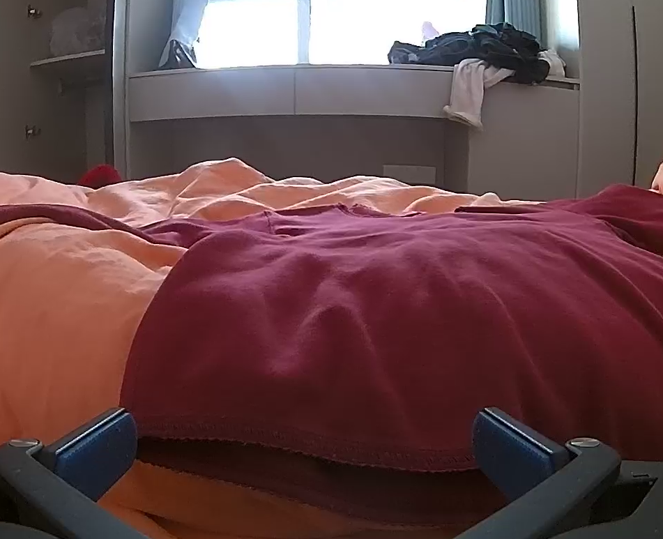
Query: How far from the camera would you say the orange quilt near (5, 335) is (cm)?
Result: 29.1 cm
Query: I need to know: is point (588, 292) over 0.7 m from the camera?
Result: no
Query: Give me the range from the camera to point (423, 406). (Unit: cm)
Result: 24.2 cm
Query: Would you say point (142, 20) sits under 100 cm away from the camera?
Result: no
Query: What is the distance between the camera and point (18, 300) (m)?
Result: 0.303 m
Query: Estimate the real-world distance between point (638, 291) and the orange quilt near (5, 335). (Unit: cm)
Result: 42.8 cm
